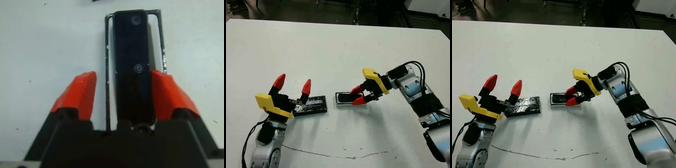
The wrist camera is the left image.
### Find out if point x=113, y=47 is farther than 20 cm from the camera
(yes/no)
No.

### the camera and point x=20, y=37 more than 30 cm apart? (yes/no)
No.

### What's the distance to the box @ x=159, y=36 from the camera position?
Around 11.2 cm.

### The box @ x=159, y=36 is how far from point x=113, y=47?
Around 3.8 cm.

### What's the z-distance of point x=49, y=75 from the camera?
Around 14.8 cm.

